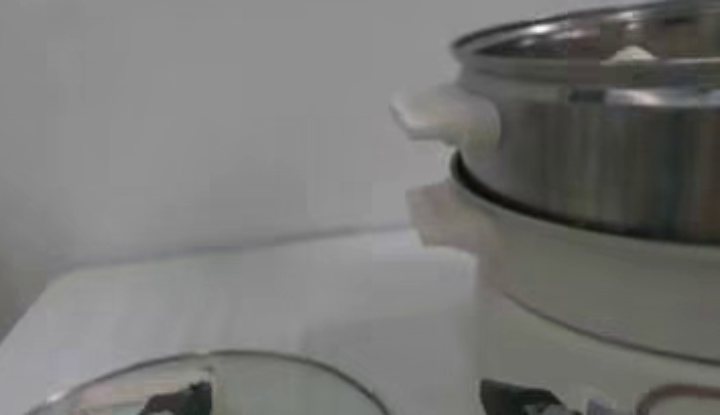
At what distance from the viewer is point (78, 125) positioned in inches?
26.75

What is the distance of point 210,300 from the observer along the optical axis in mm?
619

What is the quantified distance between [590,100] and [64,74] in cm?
55.5

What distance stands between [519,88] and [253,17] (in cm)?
41.7

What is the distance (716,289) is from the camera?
278 millimetres

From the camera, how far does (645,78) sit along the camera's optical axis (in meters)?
0.266

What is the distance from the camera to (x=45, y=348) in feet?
1.816

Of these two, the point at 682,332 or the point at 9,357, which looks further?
the point at 9,357

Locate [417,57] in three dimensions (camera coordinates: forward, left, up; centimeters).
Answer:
(69.1, -5.7, 15.1)

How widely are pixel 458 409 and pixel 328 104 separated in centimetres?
37.0

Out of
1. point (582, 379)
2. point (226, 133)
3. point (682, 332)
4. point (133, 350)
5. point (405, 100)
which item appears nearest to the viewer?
point (682, 332)

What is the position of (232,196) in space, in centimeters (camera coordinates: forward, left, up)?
(72.1, 13.9, 1.2)

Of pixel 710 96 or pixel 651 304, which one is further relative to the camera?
pixel 651 304

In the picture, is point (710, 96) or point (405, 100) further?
point (405, 100)

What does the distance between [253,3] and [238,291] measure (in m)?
0.282

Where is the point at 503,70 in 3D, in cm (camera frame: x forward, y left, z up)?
(31.9, -6.6, 6.3)

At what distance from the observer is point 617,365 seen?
315mm

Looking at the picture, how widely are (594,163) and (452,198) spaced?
10.8 cm

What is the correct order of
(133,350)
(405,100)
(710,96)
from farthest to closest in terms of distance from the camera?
(133,350), (405,100), (710,96)

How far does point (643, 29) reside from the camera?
485mm

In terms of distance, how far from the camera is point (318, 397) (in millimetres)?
447

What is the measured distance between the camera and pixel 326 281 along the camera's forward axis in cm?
63.2

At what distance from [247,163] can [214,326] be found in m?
0.205
